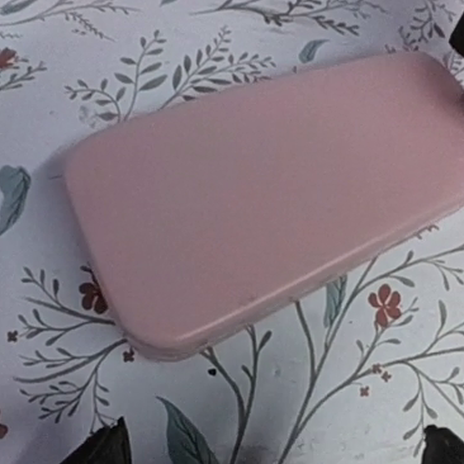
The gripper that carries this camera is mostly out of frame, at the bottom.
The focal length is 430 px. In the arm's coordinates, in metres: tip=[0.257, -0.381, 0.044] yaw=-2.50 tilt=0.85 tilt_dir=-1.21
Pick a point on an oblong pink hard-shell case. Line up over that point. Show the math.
Oblong pink hard-shell case: at (230, 202)
Going straight down, the gripper lands at: (237, 437)
Error right in the picture ≈ -0.011 m
Error up in the picture ≈ 0.066 m
Picture right, in the arm's axes = (cos(yaw), sin(yaw)) = (cos(-2.50), sin(-2.50)) = (-0.801, -0.598)
Picture up, in the arm's axes = (-sin(yaw), cos(yaw)) = (0.598, -0.801)
Move = error right * picture right + error up * picture up = -0.011 * (-0.801, -0.598) + 0.066 * (0.598, -0.801) = (0.048, -0.046) m
Goal = tip + move = (0.257, -0.381) + (0.048, -0.046) = (0.305, -0.427) m
Length of the move = sqrt(0.048^2 + (-0.046)^2) = 0.066 m
Lined up to begin with (within 0.02 m)? 0.066 >= 0.02, so no
